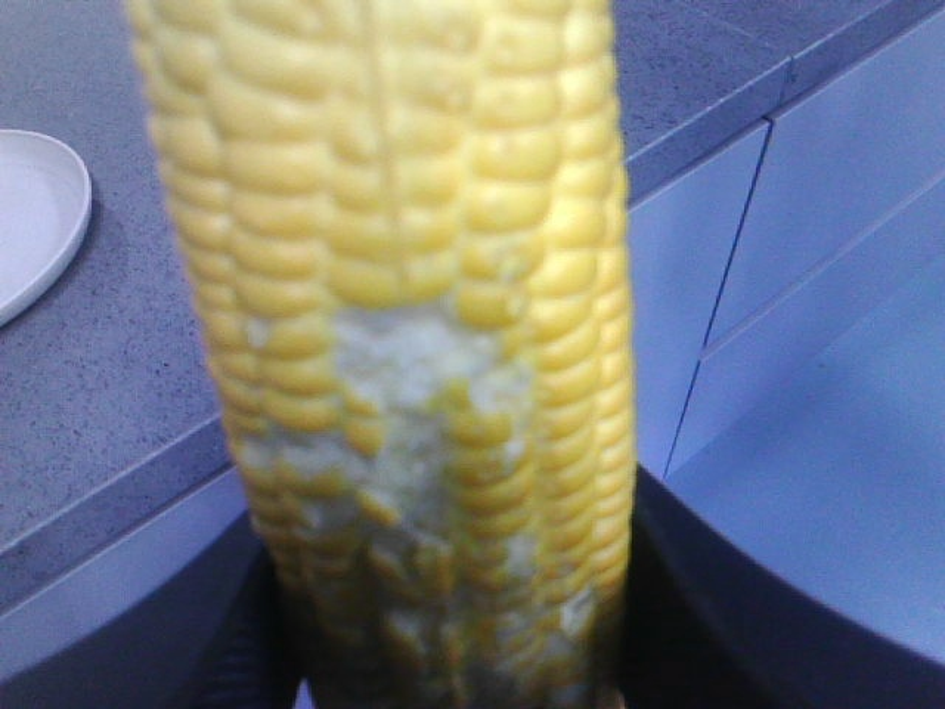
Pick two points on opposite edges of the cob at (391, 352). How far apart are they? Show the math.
True size ≈ 4.8 cm
Opposite edges: (208, 359), (627, 345)
Apparent size = √((627 - 208)² + (359 - 345)²) = 419 px
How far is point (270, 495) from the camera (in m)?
0.084
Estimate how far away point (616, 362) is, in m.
0.084
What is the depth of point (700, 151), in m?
0.563
